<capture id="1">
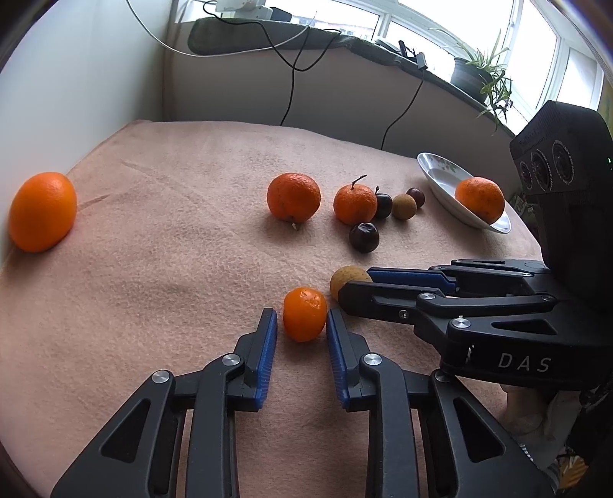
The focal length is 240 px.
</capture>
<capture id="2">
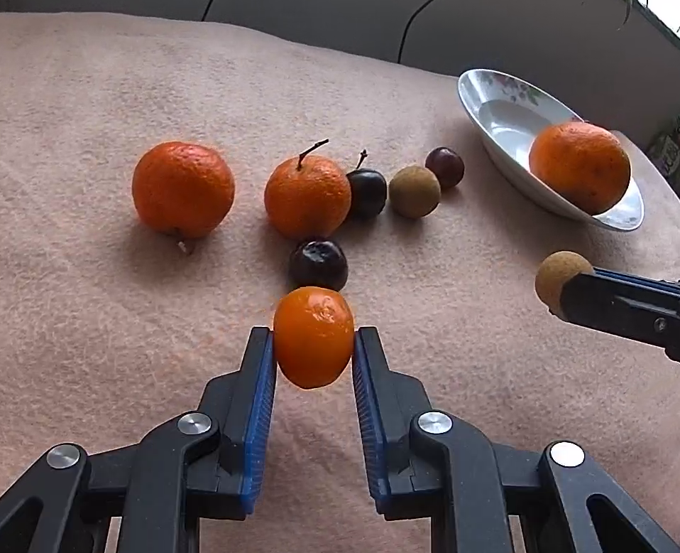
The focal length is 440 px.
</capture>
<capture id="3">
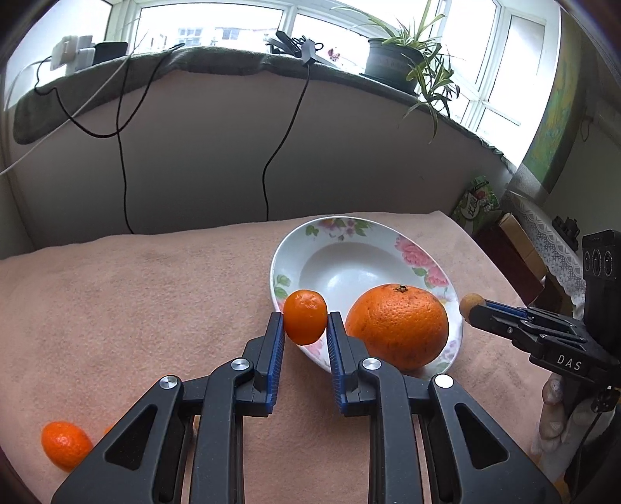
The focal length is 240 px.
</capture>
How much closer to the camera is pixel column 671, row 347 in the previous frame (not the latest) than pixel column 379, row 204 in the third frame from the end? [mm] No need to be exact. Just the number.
85
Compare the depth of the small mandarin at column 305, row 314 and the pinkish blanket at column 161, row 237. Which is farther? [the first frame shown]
pinkish blanket
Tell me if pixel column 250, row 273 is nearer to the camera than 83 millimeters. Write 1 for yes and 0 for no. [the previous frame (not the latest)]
0
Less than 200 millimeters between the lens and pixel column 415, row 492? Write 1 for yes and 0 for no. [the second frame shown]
1
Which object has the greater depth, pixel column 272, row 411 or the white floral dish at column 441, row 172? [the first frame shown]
white floral dish at column 441, row 172
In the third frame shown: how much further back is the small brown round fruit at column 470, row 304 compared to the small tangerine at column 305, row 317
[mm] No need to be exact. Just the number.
45
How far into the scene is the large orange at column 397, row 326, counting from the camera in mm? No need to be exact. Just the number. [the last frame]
124
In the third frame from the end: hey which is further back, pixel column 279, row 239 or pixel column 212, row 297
pixel column 279, row 239
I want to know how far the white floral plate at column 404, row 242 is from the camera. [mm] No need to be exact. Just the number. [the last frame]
246
